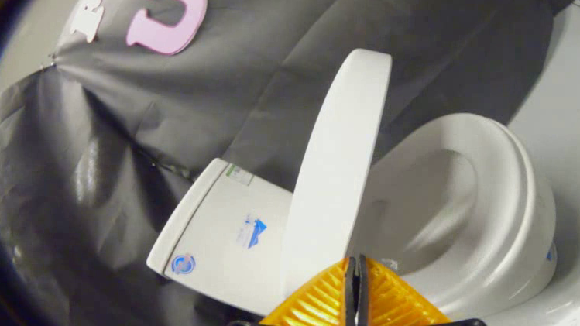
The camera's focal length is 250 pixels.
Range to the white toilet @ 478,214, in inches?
6.8 inches
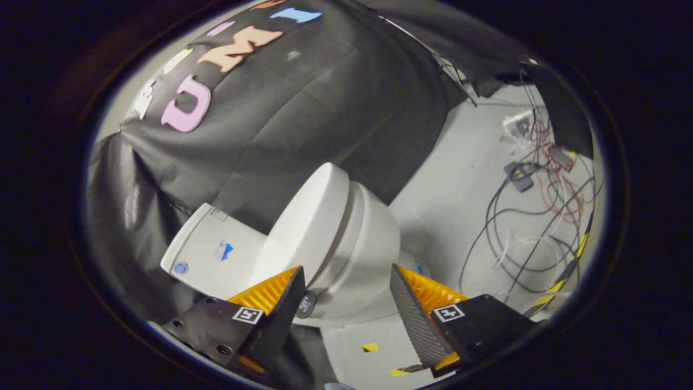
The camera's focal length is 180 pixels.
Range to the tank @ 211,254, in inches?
14.7 inches
